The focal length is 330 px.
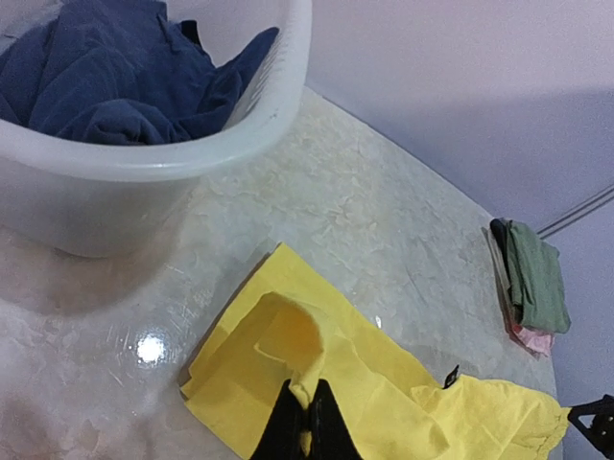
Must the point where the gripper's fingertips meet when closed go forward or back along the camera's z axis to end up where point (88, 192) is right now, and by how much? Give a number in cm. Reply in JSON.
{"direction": "forward", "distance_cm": 2.4}

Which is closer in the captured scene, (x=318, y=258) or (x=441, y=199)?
(x=318, y=258)

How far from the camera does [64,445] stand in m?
0.129

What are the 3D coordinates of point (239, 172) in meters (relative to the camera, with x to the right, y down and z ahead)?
(-0.064, -0.051, 0.315)

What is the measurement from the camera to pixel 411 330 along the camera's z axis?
13.94 inches

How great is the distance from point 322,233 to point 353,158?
0.153 metres

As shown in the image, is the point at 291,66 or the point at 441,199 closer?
the point at 291,66

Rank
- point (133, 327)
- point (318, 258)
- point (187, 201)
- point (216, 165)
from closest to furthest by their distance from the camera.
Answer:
point (216, 165) < point (133, 327) < point (187, 201) < point (318, 258)

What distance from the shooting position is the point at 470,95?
485mm

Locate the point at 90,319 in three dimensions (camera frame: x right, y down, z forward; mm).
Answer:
(-142, 63, 178)

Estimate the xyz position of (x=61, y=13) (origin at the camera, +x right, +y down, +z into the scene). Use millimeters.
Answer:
(-191, -166, 169)

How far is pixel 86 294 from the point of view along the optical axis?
18.4cm

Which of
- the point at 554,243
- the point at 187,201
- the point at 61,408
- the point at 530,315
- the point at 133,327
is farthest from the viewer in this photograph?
the point at 554,243

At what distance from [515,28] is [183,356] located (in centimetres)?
59.4

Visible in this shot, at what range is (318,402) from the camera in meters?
0.075

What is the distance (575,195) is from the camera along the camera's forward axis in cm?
67.6

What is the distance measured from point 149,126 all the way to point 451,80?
0.496 meters

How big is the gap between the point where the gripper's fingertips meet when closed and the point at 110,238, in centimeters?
14.7

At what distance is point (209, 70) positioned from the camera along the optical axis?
0.930 feet

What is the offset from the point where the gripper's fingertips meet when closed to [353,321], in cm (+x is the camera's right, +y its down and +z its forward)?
(4.7, 4.0, 20.9)

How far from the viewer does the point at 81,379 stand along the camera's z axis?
15.7 cm

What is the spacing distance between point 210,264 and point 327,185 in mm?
185

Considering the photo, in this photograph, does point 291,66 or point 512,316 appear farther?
point 512,316

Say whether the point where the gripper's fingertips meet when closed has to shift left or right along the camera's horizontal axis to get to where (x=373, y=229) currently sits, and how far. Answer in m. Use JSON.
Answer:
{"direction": "right", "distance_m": 0.085}

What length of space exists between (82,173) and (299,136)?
33.6 cm

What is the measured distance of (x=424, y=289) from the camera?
405 mm

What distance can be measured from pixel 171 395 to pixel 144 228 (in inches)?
4.45
